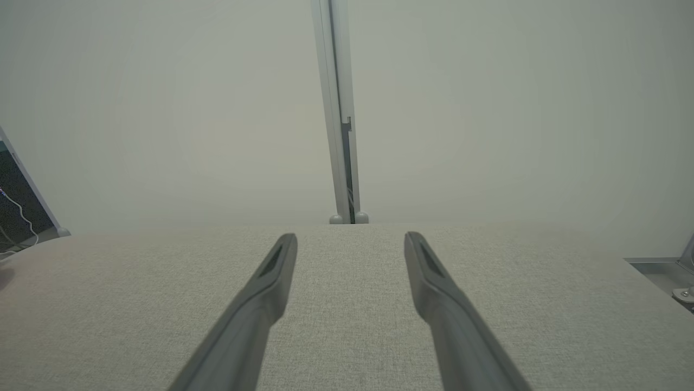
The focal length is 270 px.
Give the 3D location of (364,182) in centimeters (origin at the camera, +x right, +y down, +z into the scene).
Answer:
(5.1, -9.4, 74.5)

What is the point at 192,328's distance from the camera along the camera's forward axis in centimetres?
27.1

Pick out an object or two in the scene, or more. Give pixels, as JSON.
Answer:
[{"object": "metal ledge", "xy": [662, 273]}]

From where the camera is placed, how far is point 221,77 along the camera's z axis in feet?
2.117

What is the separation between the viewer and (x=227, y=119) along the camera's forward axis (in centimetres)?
69.1

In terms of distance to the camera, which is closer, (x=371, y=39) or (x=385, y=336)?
(x=385, y=336)

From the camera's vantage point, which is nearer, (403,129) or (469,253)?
(469,253)

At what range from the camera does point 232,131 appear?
70.3cm

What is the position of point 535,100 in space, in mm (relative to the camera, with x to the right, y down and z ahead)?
(432, -264, 598)

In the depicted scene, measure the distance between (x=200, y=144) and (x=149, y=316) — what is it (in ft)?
1.848

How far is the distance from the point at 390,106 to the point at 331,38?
19.9 cm

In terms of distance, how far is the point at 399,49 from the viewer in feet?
1.931

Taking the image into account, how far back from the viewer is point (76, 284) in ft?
1.180

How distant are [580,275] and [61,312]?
2.035 feet

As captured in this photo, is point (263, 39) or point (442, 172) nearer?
point (263, 39)

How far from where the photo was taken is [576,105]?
589 mm

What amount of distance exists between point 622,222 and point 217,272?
99.1cm

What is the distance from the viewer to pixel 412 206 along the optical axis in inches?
29.90
